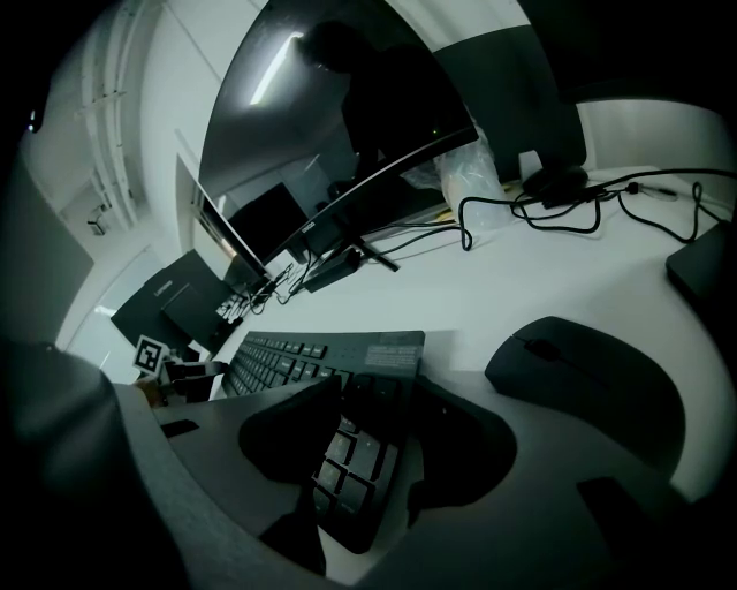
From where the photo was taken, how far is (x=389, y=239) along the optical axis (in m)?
0.333

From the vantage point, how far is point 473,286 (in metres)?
0.147

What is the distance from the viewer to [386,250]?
299 millimetres

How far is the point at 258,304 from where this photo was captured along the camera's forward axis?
654 mm

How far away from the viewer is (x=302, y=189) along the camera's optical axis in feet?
0.870

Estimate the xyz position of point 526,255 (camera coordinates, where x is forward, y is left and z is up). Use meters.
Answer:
(0.132, -0.142, 0.035)

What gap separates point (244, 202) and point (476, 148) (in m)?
0.476

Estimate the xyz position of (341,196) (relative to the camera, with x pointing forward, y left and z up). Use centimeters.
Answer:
(24.8, 5.5, 15.0)

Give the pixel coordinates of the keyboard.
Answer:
[312,358]

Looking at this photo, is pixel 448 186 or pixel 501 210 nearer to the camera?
pixel 501 210

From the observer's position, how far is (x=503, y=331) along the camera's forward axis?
105 mm

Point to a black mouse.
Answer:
(582, 382)

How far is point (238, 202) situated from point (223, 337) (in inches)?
23.21

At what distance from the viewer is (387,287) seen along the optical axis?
223 mm

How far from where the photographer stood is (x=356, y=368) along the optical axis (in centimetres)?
11.1

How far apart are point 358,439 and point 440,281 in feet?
0.508

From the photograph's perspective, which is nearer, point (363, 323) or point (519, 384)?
point (519, 384)

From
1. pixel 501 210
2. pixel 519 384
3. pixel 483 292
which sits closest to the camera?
pixel 519 384

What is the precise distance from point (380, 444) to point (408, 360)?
2.02 inches
